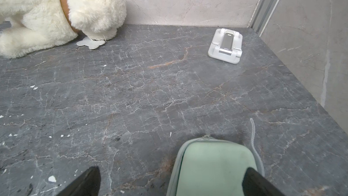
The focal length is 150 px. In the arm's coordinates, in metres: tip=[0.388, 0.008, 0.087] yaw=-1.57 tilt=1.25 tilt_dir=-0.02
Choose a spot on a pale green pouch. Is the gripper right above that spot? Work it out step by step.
Pale green pouch: at (212, 174)
Going straight down, the gripper lands at: (173, 194)
Error right in the image ≈ 0.035 m
Error up in the image ≈ 0.014 m
Image right, in the arm's axes = (cos(yaw), sin(yaw)) = (cos(-1.57), sin(-1.57)) = (0.001, -1.000)
Image up, in the arm's axes = (-sin(yaw), cos(yaw)) = (1.000, 0.001)
Move = error right * image right + error up * image up = 0.035 * (0.001, -1.000) + 0.014 * (1.000, 0.001) = (0.014, -0.035) m
New position = tip + move = (0.388, 0.008) + (0.014, -0.035) = (0.402, -0.027) m
Length of the move = sqrt(0.014^2 + (-0.035)^2) = 0.038 m
Lined up (within 0.02 m)? 0.038 >= 0.02, so no
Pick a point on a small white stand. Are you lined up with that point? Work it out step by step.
Small white stand: at (225, 45)
Going straight down, the gripper lands at: (173, 194)
Error right in the image ≈ 0.107 m
Error up in the image ≈ 0.263 m
Image right, in the arm's axes = (cos(yaw), sin(yaw)) = (cos(-1.57), sin(-1.57)) = (0.001, -1.000)
Image up, in the arm's axes = (-sin(yaw), cos(yaw)) = (1.000, 0.001)
Move = error right * image right + error up * image up = 0.107 * (0.001, -1.000) + 0.263 * (1.000, 0.001) = (0.263, -0.107) m
New position = tip + move = (0.388, 0.008) + (0.263, -0.107) = (0.651, -0.099) m
Length of the move = sqrt(0.263^2 + (-0.107)^2) = 0.284 m
Lined up (within 0.02 m)? 0.284 >= 0.02, so no
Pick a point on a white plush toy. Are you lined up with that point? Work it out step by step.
White plush toy: at (39, 14)
Going straight down, the gripper lands at: (173, 194)
Error right in the image ≈ -0.235 m
Error up in the image ≈ 0.221 m
Image right, in the arm's axes = (cos(yaw), sin(yaw)) = (cos(-1.57), sin(-1.57)) = (0.001, -1.000)
Image up, in the arm's axes = (-sin(yaw), cos(yaw)) = (1.000, 0.001)
Move = error right * image right + error up * image up = -0.235 * (0.001, -1.000) + 0.221 * (1.000, 0.001) = (0.221, 0.235) m
New position = tip + move = (0.388, 0.008) + (0.221, 0.235) = (0.609, 0.243) m
Length of the move = sqrt(0.221^2 + 0.235^2) = 0.323 m
Lined up (within 0.02 m)? 0.323 >= 0.02, so no
